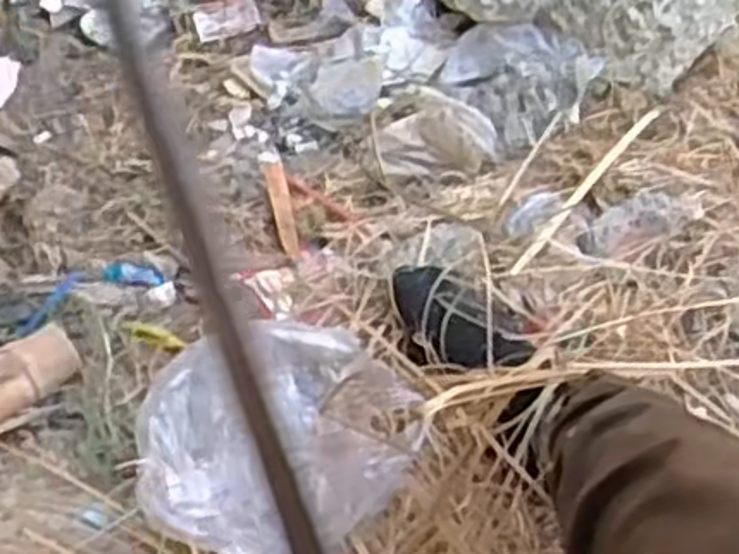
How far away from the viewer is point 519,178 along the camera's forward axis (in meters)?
1.07

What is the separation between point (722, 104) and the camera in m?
1.12

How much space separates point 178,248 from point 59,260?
107mm

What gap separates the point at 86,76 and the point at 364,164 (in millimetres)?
345

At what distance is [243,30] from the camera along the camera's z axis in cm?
120.9

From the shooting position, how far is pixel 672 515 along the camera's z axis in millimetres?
518

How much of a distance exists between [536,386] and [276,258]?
350 mm

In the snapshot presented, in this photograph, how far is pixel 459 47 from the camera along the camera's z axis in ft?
3.76

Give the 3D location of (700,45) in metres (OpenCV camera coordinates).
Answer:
(0.360, -0.252, 1.127)

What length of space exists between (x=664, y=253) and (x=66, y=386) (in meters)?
0.55

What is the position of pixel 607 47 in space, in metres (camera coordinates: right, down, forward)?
(0.252, -0.243, 1.103)

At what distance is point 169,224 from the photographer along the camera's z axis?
3.446 ft

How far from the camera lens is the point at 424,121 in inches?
42.07

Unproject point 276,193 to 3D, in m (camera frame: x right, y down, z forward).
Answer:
(-0.090, -0.083, 1.066)

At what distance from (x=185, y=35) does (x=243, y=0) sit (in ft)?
0.26

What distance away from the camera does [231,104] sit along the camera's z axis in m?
1.15

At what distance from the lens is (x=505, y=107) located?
1088 millimetres

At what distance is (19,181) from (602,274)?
1.926 feet
